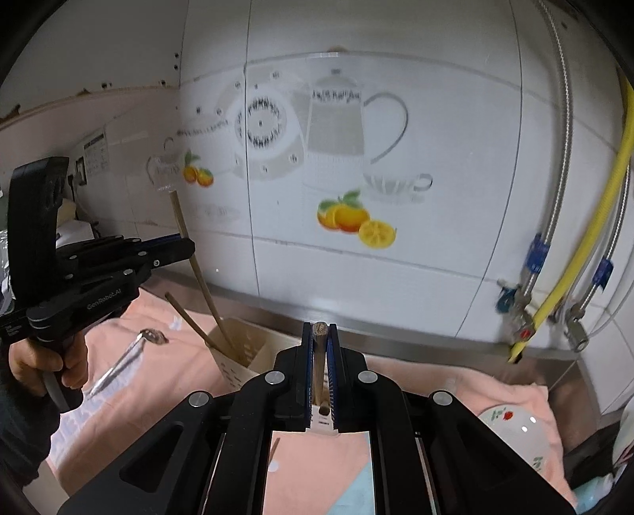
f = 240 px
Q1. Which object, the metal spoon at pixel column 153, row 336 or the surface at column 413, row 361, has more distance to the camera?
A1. metal spoon at pixel column 153, row 336

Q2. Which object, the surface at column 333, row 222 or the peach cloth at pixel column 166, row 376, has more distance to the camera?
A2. peach cloth at pixel column 166, row 376

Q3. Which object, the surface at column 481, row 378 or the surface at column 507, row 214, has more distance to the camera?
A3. surface at column 481, row 378

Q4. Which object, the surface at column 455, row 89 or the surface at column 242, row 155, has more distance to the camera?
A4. surface at column 242, row 155

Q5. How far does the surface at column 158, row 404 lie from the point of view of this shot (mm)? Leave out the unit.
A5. 311

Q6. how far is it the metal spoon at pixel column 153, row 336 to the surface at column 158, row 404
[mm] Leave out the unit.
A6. 150

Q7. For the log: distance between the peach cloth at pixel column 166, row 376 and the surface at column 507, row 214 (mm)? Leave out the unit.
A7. 590

